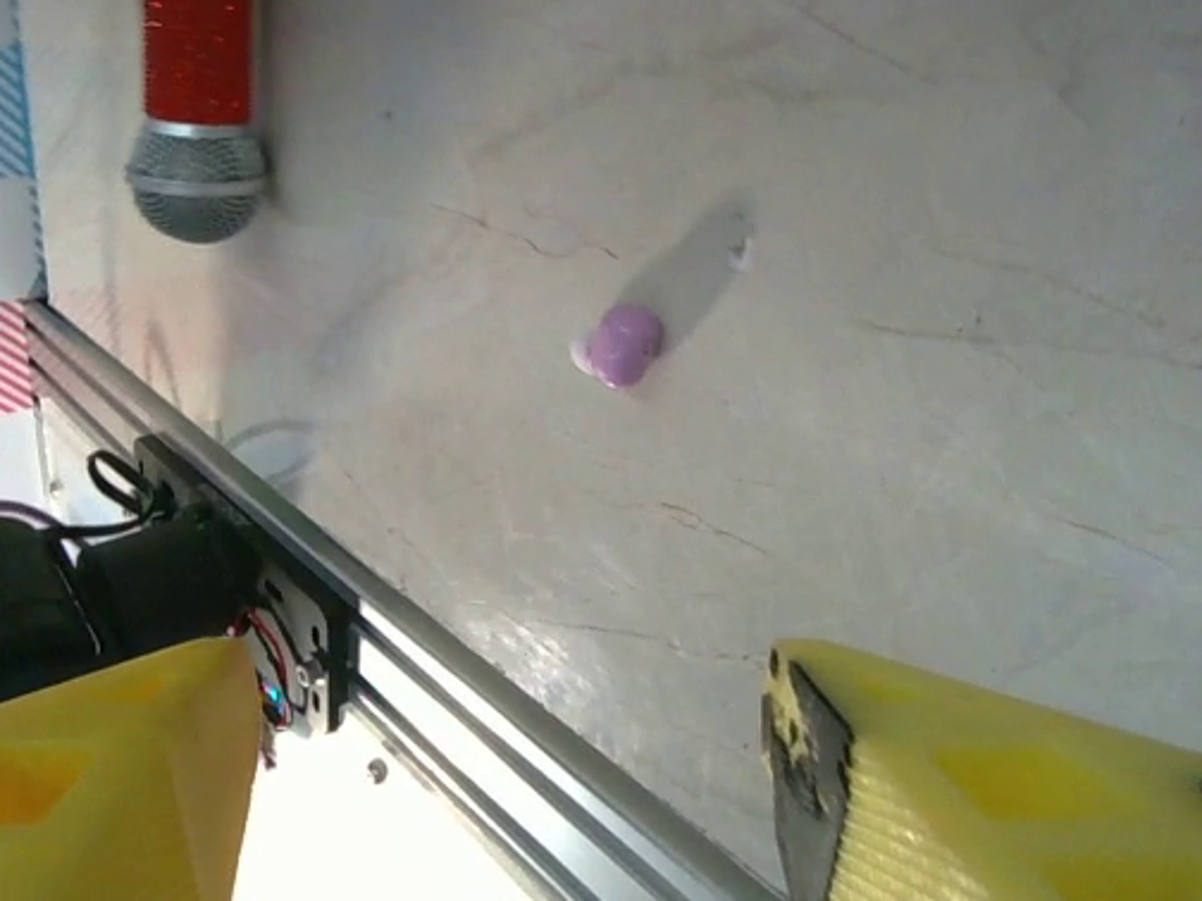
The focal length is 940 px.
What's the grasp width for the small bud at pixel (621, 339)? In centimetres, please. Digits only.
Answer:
2.1
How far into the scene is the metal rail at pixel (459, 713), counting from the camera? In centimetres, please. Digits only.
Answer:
33.8
